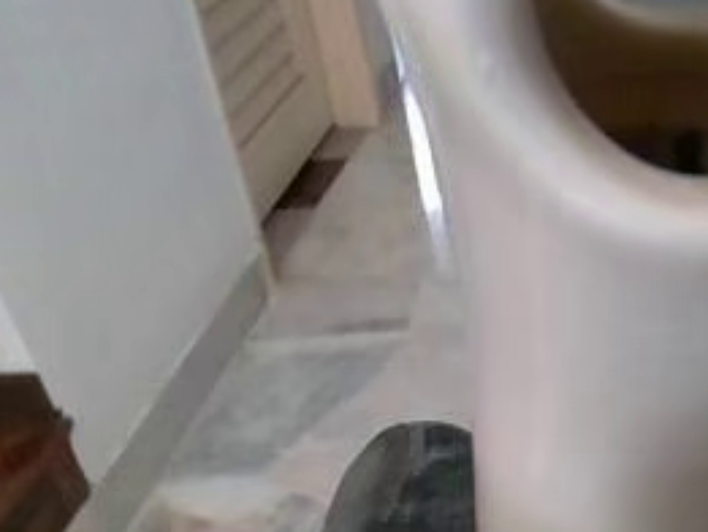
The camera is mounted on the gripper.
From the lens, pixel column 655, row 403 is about 54 mm away.
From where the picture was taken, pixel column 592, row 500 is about 58 mm away.
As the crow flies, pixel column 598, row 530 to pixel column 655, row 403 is 9 mm.
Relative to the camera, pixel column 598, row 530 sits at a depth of 59 mm.
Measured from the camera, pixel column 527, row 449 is 60 mm away.
